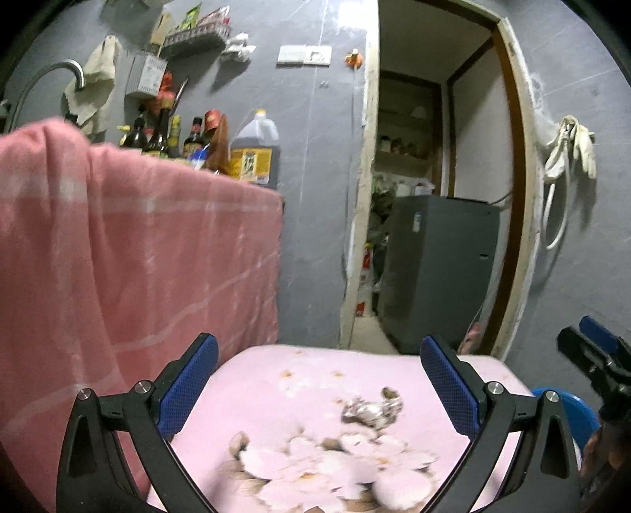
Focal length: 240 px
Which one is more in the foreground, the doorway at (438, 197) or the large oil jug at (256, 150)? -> the large oil jug
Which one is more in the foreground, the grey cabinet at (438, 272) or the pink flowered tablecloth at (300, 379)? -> the pink flowered tablecloth
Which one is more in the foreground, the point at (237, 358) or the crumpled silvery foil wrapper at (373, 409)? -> the crumpled silvery foil wrapper at (373, 409)
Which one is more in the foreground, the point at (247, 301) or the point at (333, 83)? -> the point at (247, 301)
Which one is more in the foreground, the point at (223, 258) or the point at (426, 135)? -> the point at (223, 258)
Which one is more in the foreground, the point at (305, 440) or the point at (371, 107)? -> the point at (305, 440)
